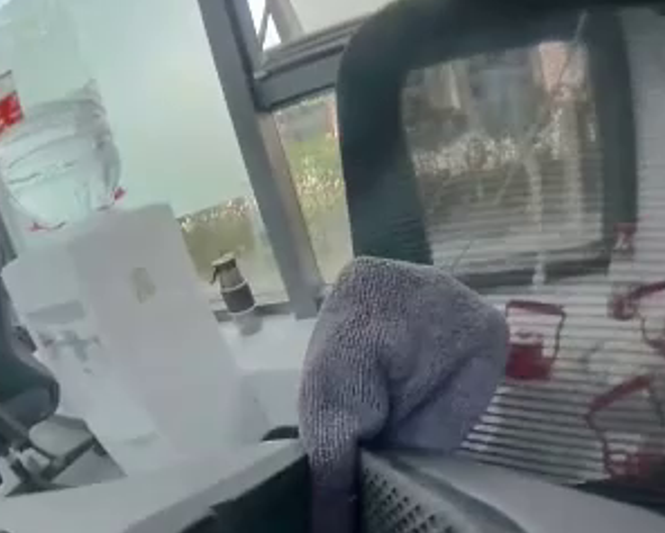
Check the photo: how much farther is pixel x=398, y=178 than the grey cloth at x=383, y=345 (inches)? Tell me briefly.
Compared with the grey cloth at x=383, y=345, pixel x=398, y=178 is farther from the lens by 5.0 inches.
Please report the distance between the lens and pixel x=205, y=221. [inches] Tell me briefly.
The camera is separated from pixel x=205, y=221 by 46.4 inches.
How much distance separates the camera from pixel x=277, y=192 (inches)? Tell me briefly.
The distance between the lens and pixel x=277, y=192 is 38.3 inches.
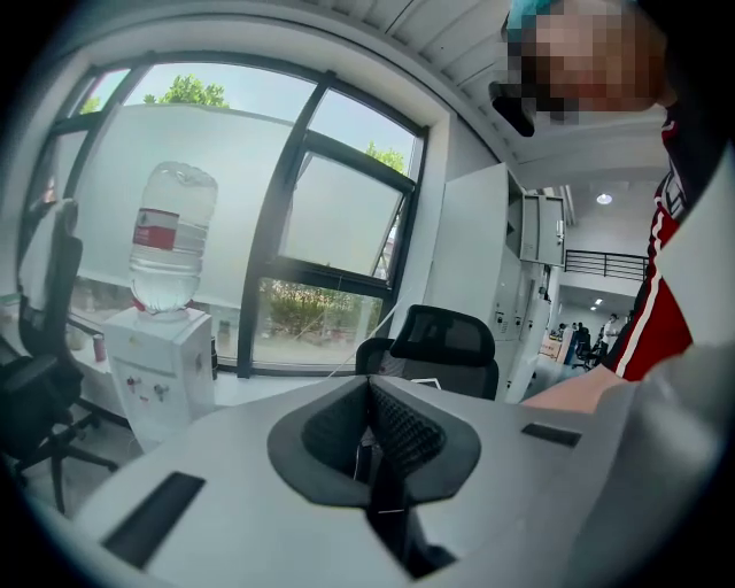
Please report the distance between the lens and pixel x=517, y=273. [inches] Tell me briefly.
The camera is separated from pixel x=517, y=273 by 31.6 inches.
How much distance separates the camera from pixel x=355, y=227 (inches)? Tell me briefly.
The distance between the lens and pixel x=355, y=227 is 51.1 inches.
